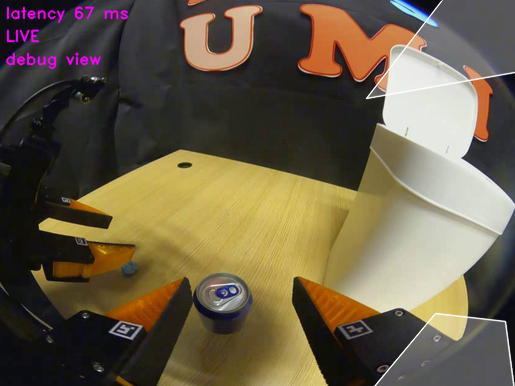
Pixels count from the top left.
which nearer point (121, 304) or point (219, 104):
Point (121, 304).
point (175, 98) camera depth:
543 millimeters.
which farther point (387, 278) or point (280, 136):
Point (280, 136).
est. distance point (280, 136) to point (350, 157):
202 millimeters.
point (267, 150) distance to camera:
559 millimeters.
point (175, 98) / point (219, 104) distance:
168 millimeters.
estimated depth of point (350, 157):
486 millimeters.
